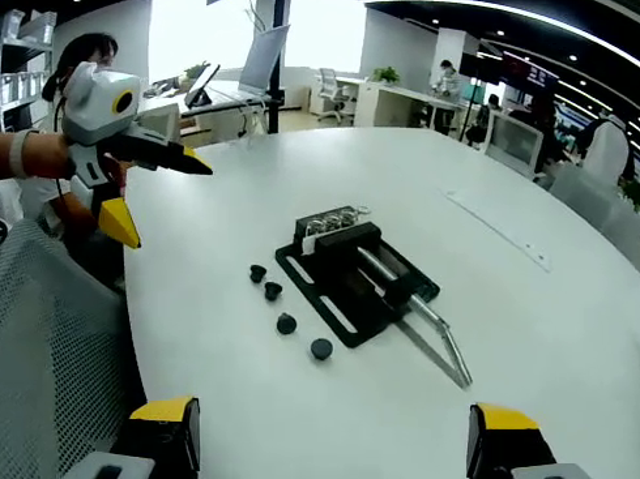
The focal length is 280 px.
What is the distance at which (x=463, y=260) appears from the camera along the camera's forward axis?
0.357 meters

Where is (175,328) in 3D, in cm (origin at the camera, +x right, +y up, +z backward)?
(-14.1, -8.2, -23.2)

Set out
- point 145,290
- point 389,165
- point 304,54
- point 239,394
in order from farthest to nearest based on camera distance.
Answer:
point 304,54, point 389,165, point 145,290, point 239,394

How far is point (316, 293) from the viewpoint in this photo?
279 millimetres

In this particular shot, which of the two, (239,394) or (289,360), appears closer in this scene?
(239,394)

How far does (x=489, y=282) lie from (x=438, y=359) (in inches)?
6.44

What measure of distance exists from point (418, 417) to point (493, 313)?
0.171 metres

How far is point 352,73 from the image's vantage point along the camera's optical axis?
4.592m

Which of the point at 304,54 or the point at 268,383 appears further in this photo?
the point at 304,54

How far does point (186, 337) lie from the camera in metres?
0.225

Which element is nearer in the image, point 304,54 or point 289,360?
point 289,360

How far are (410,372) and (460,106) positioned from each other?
14.565ft

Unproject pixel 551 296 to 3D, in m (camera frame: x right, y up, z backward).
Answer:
(0.359, -0.077, -0.309)

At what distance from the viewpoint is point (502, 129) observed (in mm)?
1540

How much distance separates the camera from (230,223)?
14.88 inches

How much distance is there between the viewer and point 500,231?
444 millimetres

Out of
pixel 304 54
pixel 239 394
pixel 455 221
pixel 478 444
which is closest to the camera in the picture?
pixel 478 444

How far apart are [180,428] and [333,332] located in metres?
0.171

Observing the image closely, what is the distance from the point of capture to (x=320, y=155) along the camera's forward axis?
0.630m

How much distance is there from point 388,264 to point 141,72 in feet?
15.484

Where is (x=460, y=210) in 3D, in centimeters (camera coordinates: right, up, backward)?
(26.9, 6.1, -48.3)

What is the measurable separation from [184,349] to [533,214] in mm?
761

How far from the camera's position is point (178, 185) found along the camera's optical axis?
1.542 ft
